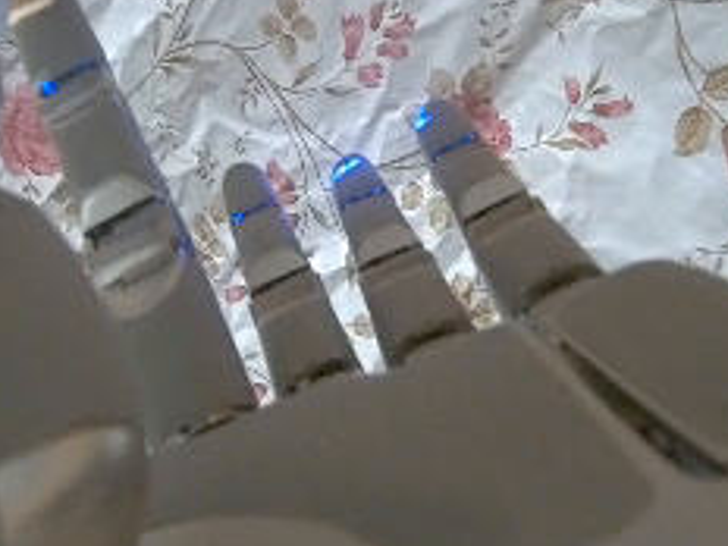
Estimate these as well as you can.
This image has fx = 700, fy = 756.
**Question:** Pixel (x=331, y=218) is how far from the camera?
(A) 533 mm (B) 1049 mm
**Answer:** A

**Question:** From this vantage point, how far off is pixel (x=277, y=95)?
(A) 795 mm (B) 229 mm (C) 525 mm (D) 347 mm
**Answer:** C

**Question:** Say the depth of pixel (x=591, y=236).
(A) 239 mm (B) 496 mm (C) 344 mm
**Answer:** B

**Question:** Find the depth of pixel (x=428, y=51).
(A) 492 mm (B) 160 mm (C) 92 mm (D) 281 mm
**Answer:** A

